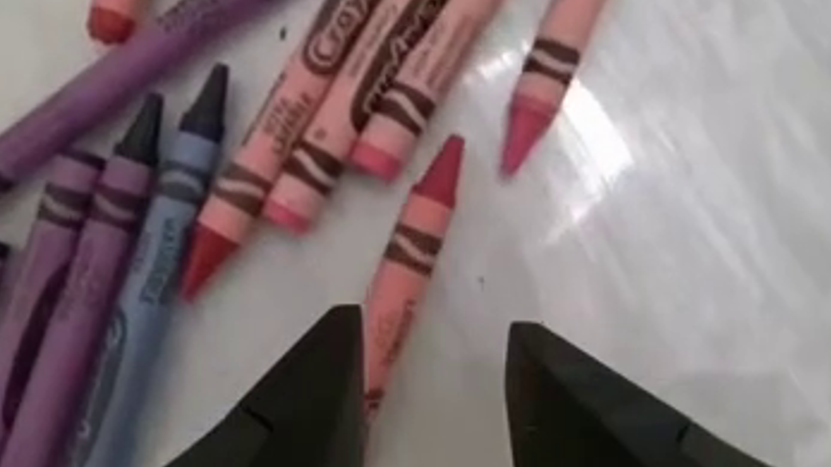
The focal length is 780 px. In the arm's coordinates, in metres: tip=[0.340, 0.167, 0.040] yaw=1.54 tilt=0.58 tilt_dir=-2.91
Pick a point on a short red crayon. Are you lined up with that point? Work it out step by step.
Short red crayon: at (410, 255)
Where the gripper would land: (460, 356)
Offset right in the image ≈ -0.007 m
Offset up in the image ≈ 0.016 m
Image right, in the arm's axes = (cos(yaw), sin(yaw)) = (cos(1.54), sin(1.54)) = (0.031, 1.000)
Image up, in the arm's axes = (-sin(yaw), cos(yaw)) = (-1.000, 0.031)
Move = offset right * image right + offset up * image up = -0.007 * (0.031, 1.000) + 0.016 * (-1.000, 0.031) = (-0.016, -0.007) m
Target = tip + move = (0.340, 0.167) + (-0.016, -0.007) = (0.324, 0.160) m
Length of the move = sqrt((-0.016)^2 + (-0.007)^2) = 0.017 m
Lined up (within 0.02 m)? 0.017 < 0.02, so yes
